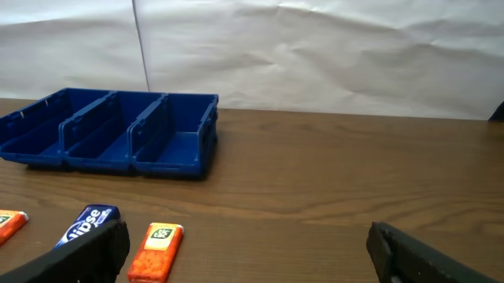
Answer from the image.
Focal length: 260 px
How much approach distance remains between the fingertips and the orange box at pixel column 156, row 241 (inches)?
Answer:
4.4 in
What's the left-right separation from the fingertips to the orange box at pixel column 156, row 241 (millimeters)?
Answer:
left 101 mm
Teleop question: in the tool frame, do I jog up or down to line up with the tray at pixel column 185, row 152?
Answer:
down
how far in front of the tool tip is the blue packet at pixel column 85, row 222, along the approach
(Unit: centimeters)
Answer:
12.5 cm
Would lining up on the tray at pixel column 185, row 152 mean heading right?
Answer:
no
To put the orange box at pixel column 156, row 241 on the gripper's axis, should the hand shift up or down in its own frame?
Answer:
down
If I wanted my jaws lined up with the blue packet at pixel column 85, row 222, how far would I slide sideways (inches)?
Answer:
left 7.1 in
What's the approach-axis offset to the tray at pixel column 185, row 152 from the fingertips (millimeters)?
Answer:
313 mm
